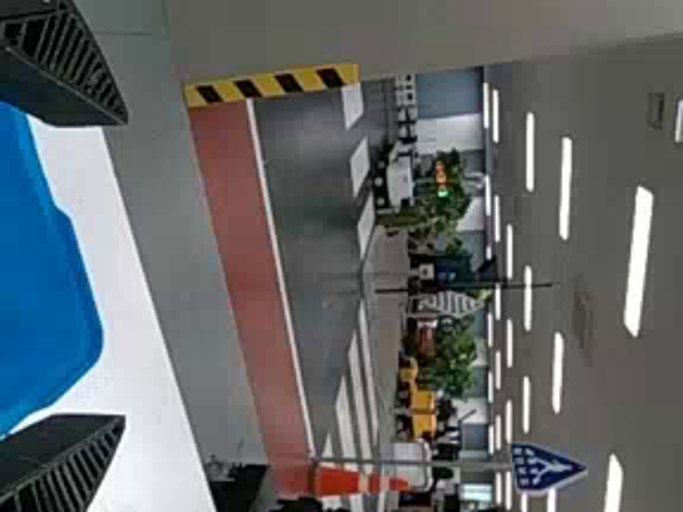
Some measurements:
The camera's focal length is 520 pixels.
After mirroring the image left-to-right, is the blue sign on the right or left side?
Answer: Left
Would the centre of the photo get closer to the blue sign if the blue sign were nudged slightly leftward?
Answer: Yes
